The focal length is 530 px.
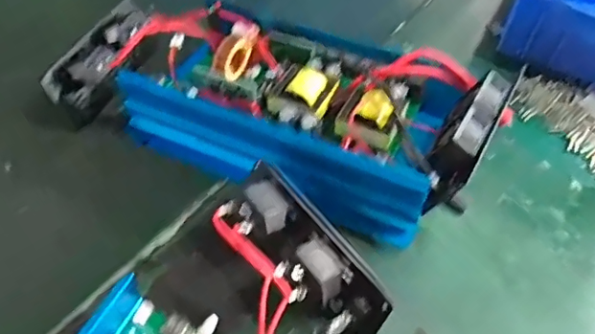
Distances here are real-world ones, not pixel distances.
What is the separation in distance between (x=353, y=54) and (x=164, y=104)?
0.170 m

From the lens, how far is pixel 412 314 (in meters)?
0.370

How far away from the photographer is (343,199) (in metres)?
0.402

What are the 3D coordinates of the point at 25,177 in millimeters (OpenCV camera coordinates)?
(-292, 11, 565)

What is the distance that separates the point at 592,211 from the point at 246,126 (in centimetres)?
28.0

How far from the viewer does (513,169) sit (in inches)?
17.91

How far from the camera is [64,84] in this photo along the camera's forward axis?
0.443 meters

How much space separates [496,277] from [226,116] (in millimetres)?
232

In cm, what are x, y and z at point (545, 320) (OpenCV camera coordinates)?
(17.2, 10.6, 37.6)

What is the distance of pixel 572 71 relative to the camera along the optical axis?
0.551 meters

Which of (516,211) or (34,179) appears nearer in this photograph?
(516,211)

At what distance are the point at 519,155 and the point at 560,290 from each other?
12.8 cm

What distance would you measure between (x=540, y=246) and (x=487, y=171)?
0.072 m

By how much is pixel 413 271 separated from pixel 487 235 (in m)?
0.068

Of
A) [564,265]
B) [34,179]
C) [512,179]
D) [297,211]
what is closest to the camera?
[297,211]

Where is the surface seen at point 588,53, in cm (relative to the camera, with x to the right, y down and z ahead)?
(27.9, -11.0, 52.1)

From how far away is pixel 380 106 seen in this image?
0.398 metres

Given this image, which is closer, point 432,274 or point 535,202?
point 432,274

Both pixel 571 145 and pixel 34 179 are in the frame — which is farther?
pixel 34 179

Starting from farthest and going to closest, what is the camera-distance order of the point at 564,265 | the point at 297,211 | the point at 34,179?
1. the point at 34,179
2. the point at 564,265
3. the point at 297,211

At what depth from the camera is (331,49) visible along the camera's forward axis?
478mm

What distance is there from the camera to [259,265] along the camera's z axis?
0.314 meters

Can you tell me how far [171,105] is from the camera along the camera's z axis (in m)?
0.426
